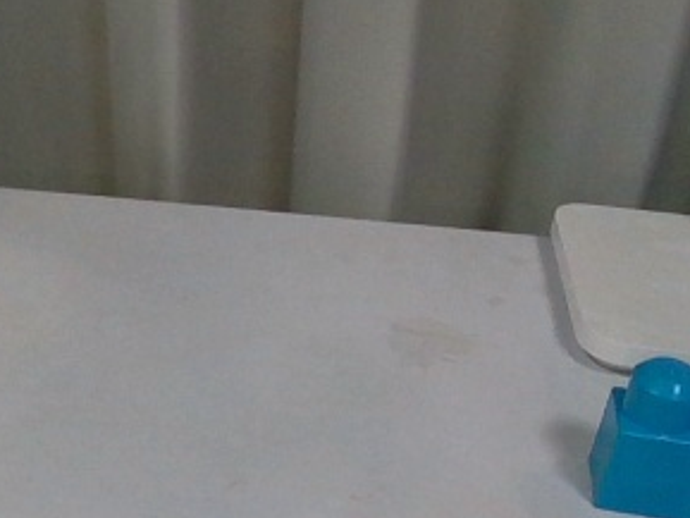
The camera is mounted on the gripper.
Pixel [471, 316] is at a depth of fifty-one centimetres.
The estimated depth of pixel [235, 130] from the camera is sixty-six centimetres.
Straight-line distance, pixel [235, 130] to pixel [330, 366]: twenty-six centimetres.
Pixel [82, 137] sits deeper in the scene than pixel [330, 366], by twenty-two centimetres.
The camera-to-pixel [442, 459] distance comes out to forty centimetres.
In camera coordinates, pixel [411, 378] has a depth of forty-five centimetres.
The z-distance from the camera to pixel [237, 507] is thirty-six centimetres.
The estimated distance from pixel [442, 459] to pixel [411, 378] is six centimetres.
